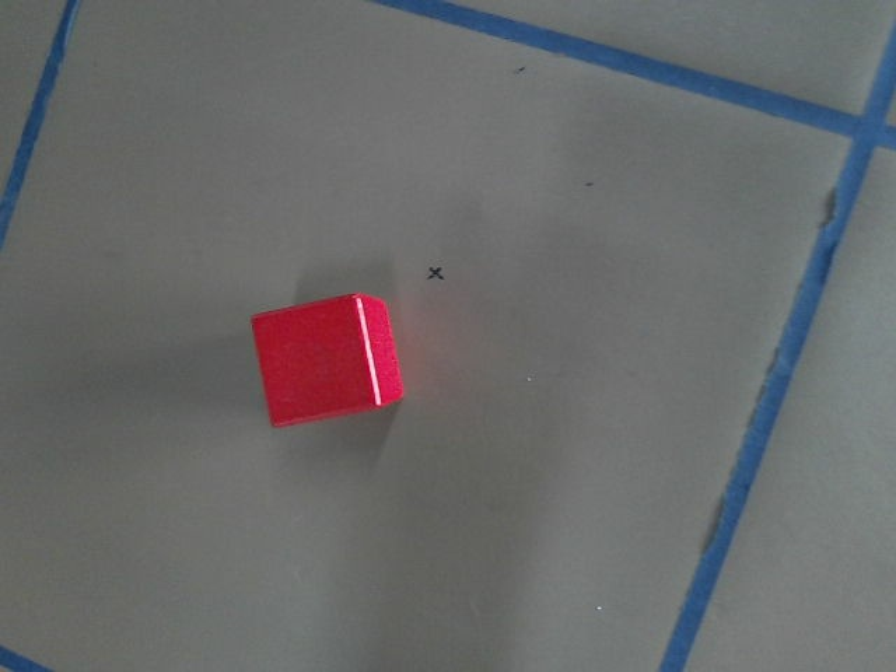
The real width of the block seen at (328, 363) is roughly 6.2 cm.
